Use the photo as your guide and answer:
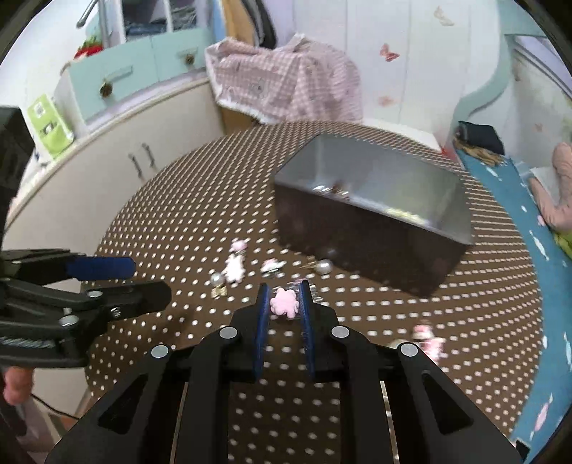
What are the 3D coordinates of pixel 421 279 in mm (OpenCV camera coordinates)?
(99, 34, 138)

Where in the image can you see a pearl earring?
(216, 279)

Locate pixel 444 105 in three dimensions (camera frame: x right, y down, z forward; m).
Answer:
(1.045, -0.838, 1.007)

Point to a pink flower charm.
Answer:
[284, 302]

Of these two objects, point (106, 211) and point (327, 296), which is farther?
point (106, 211)

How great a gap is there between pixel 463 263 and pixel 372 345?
0.173m

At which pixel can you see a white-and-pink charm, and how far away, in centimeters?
[234, 266], 17.7 centimeters

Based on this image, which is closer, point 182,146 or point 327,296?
point 327,296

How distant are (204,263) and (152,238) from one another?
82 mm

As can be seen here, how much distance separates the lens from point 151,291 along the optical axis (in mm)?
103

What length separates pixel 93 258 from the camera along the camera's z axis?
0.120 m

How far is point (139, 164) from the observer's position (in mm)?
670

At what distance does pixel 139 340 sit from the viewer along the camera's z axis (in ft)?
0.448

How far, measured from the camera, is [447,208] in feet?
0.561

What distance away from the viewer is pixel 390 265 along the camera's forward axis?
145mm

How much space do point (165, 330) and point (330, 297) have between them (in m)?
0.133

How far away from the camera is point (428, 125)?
1172mm

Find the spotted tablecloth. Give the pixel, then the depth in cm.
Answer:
(200, 199), 25.2 cm

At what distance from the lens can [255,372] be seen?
65mm

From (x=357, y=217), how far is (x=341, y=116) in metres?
1.172

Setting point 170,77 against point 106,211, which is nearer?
point 106,211
